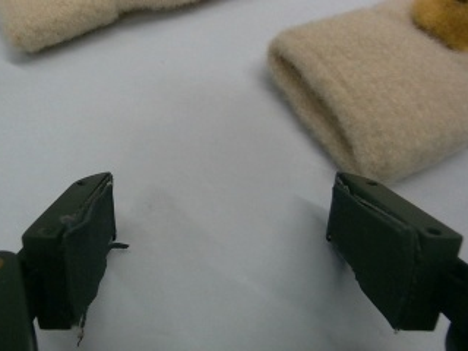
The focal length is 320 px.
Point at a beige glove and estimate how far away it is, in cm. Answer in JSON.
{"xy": [391, 110], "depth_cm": 10.8}
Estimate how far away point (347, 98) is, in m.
0.112
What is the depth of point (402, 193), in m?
0.118
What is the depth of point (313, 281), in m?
0.102
